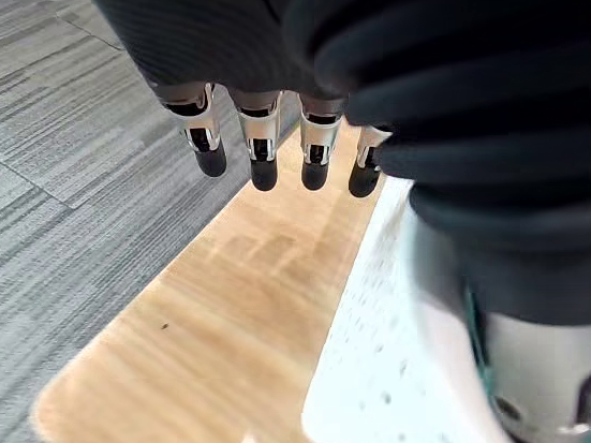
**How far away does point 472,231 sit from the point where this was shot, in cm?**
5.3 cm

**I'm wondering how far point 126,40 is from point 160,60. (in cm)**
1.7 cm

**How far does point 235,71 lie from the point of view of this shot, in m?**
0.067 m

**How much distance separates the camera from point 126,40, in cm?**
7.6 cm

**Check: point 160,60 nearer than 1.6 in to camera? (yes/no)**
no

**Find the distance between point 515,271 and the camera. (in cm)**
5.0 cm

